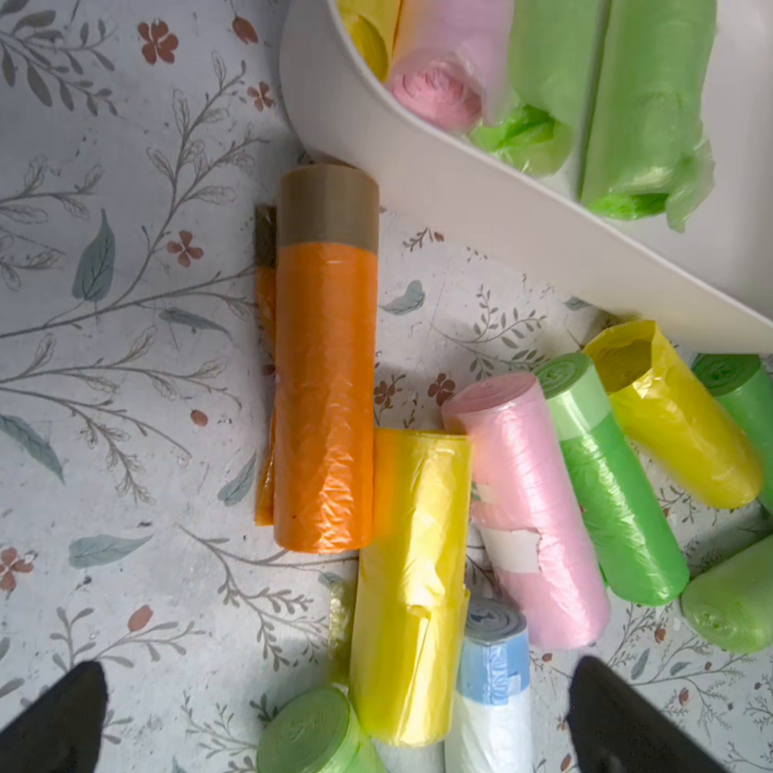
**Question:** If something is placed just right of the green roll at pixel 643,564 in the picture, is it on the side of the green roll at pixel 643,564 that faces the yellow roll at pixel 411,611?
**Answer:** No.

**Question:** A guess about which side of the green roll at pixel 643,564 the pink roll at pixel 526,509 is on turned out correct. Which side was guessed, left or right?
**Answer:** Left.

**Question:** Is the pink roll at pixel 526,509's pixel x-coordinate less than half the image width?
**Answer:** No.

